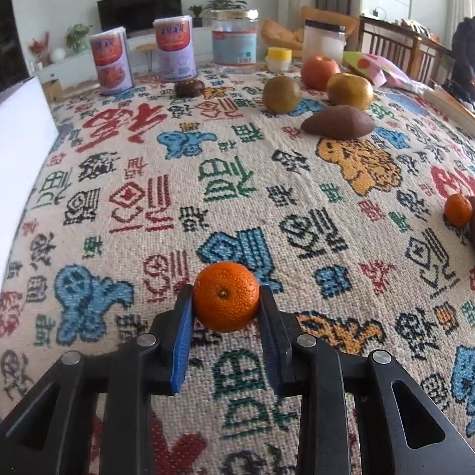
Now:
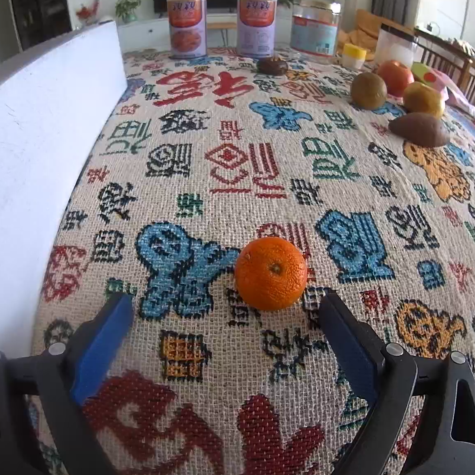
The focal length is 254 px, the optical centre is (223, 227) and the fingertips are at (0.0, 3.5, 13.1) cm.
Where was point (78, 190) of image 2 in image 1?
[16, 243]
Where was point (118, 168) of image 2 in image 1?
[44, 219]
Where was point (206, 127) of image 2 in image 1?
[114, 169]
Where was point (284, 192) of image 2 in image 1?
[171, 222]
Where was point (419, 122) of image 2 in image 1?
[330, 117]
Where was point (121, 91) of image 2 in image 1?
[52, 141]
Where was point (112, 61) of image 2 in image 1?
[38, 117]
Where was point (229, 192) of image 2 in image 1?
[123, 231]
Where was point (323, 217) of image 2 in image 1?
[206, 241]
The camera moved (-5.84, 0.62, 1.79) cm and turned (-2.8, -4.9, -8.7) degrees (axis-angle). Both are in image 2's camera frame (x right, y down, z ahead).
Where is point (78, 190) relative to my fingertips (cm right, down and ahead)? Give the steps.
Same point in image 1: (16, 243)
Lens distortion: too large to triangulate
Estimated depth ≈ 16.3 cm
Right of the camera ≈ -10.7 cm
Down from the camera ≈ -2.7 cm
Offset = (right, down, depth) − fingertips = (-10.7, -2.7, 16.3) − (0.0, 3.5, 13.1) = (-10.7, -6.2, 3.2) cm
Is that point where the fingertips would close? no
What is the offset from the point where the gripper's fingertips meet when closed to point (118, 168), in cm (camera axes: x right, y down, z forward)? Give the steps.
Same point in image 1: (44, 219)
Lens distortion: too large to triangulate
Estimated depth ≈ 17.6 cm
Right of the camera ≈ -7.9 cm
Down from the camera ≈ -4.4 cm
Offset = (right, down, depth) − fingertips = (-7.9, -4.4, 17.6) − (0.0, 3.5, 13.1) = (-7.9, -7.9, 4.5) cm
Is that point where the fingertips would close? no
